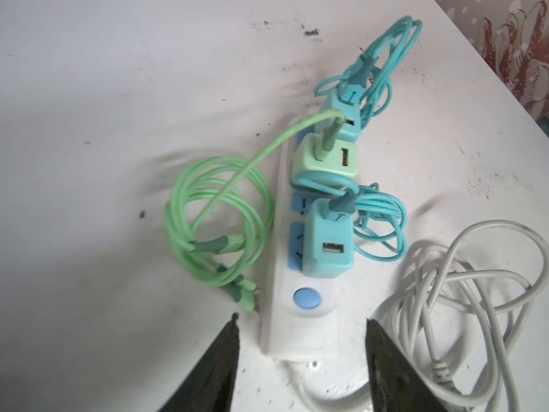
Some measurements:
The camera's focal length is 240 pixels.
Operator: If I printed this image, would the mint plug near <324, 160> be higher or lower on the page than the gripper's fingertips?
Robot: higher
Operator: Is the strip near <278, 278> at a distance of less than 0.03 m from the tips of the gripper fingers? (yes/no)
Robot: no
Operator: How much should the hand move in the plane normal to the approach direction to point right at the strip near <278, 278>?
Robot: left: 0.015 m, down: 0.031 m
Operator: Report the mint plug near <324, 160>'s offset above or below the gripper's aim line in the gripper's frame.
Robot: up: 0.036 m
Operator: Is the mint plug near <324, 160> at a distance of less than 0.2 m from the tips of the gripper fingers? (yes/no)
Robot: yes
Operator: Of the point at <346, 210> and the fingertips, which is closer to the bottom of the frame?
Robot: the fingertips
